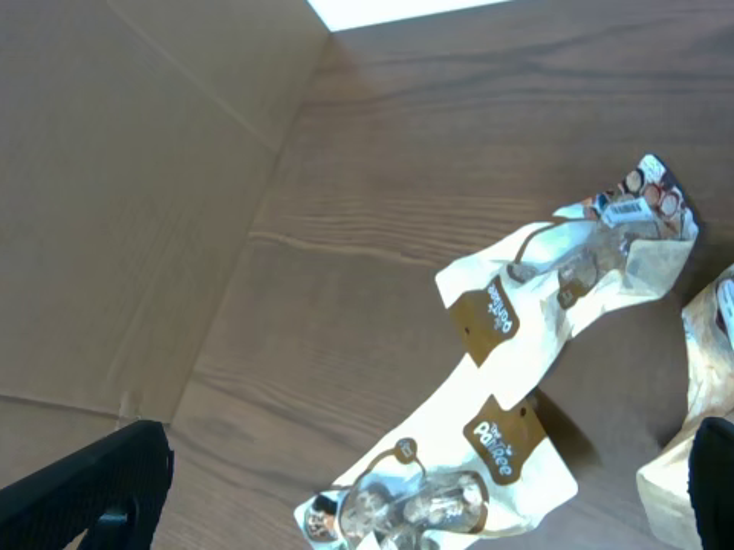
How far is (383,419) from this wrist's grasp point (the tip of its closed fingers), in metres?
0.393

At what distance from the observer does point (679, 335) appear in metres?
0.365

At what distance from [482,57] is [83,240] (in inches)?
19.15

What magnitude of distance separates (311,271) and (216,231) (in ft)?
0.472

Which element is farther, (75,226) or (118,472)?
(75,226)

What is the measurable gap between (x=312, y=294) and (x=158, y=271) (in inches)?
7.12

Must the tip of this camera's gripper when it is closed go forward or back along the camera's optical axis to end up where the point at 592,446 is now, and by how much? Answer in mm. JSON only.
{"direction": "forward", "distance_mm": 275}

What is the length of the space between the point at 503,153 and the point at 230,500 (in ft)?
1.530

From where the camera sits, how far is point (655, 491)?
0.298 metres

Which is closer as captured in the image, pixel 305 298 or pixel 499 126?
pixel 499 126

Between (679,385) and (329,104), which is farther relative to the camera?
(329,104)

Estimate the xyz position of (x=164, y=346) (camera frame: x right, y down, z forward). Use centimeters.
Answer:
(-23.9, 8.4, 60.7)

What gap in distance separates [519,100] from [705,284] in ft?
0.909

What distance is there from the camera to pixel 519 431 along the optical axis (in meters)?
0.387

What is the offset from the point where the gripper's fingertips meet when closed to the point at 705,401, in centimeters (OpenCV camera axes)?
(23.5, 5.6, 23.9)

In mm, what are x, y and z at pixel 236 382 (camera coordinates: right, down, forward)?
(-151, 126, 591)

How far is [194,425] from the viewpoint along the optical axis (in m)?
0.600

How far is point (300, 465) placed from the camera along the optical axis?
0.502 m

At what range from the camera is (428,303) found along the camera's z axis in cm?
49.5

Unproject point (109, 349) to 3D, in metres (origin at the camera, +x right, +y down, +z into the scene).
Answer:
(-0.278, 0.080, 0.558)

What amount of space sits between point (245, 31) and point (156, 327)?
15.38 inches

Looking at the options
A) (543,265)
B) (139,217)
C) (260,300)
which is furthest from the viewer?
(260,300)

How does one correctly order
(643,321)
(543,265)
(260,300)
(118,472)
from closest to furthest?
1. (118,472)
2. (643,321)
3. (543,265)
4. (260,300)

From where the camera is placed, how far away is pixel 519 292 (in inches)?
15.77

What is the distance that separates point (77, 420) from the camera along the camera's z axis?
0.540 m

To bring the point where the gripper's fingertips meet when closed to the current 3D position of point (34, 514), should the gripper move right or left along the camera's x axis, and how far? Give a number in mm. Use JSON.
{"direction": "left", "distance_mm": 52}

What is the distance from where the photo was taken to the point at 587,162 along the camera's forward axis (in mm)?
462
